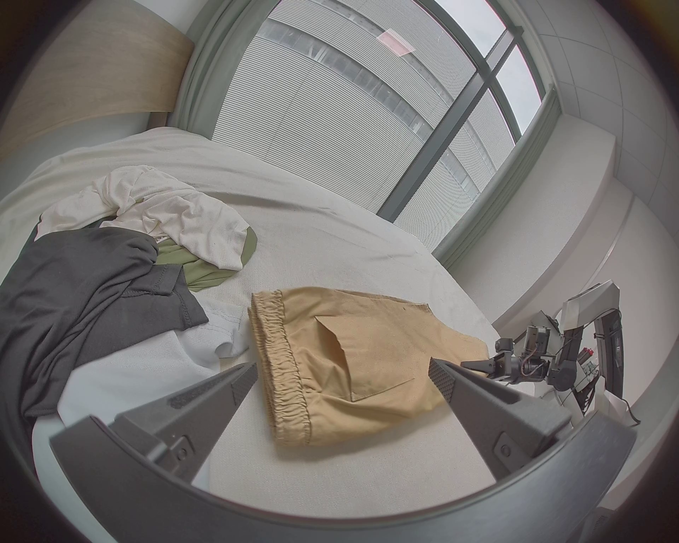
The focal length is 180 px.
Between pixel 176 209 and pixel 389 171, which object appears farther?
pixel 389 171

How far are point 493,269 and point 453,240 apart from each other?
0.55 metres

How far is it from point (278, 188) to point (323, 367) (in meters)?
0.63

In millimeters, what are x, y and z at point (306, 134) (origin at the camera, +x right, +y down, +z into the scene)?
(-198, -840, 943)

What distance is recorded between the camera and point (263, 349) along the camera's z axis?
15.5 centimetres

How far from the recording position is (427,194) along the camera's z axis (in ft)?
4.45

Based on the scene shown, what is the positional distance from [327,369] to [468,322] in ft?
2.34

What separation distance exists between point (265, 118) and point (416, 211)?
129.3 cm

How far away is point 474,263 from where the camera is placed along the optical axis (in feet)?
5.59

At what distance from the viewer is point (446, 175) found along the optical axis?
127.2 cm

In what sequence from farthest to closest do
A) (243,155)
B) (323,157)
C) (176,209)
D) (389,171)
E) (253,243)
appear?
(389,171) → (323,157) → (243,155) → (253,243) → (176,209)

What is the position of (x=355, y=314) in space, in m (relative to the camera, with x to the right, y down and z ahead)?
(0.023, 0.062, 0.266)

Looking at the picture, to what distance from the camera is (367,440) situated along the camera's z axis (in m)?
0.16

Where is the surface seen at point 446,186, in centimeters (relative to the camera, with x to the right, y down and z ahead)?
(90.7, -73.1, 133.7)

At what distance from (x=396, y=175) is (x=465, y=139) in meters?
0.69

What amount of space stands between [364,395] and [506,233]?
2201mm

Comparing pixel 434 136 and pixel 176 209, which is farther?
pixel 434 136

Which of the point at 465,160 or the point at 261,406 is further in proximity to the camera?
the point at 465,160

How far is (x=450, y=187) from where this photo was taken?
53.05 inches

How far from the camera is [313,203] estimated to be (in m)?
0.68

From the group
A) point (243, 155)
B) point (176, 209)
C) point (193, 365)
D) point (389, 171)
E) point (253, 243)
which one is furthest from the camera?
point (389, 171)

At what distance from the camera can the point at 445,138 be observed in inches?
41.15

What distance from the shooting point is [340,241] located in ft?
1.72
